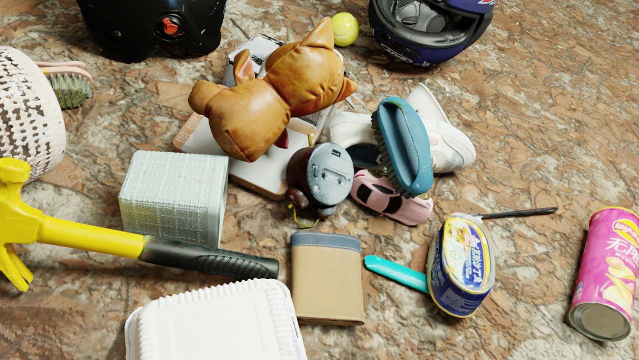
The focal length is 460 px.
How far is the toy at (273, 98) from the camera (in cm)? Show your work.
Opposite edges: (195, 112), (328, 17)
Actual size ≈ 20.8 cm
Apparent size = √((328 - 195)² + (112 - 17)²) = 163 px
Depth = focal length × actual size / apparent size = 460 × 20.8 / 163 = 58.7 cm
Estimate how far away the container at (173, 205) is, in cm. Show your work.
Opposite edges: (117, 196), (226, 196)
Actual size ≈ 13.0 cm
Apparent size = 226 - 117 = 109 px
Depth = focal length × actual size / apparent size = 460 × 13.0 / 109 = 54.9 cm
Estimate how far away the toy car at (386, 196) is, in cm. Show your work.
Opposite edges: (353, 177), (430, 215)
Actual size ≈ 12.1 cm
Apparent size = √((430 - 353)² + (215 - 177)²) = 86 px
Depth = focal length × actual size / apparent size = 460 × 12.1 / 86 = 64.7 cm
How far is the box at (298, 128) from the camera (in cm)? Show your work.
Opposite edges: (266, 35), (194, 153)
Actual size ≈ 21.0 cm
Apparent size = √((266 - 194)² + (153 - 35)²) = 138 px
Depth = focal length × actual size / apparent size = 460 × 21.0 / 138 = 70.0 cm
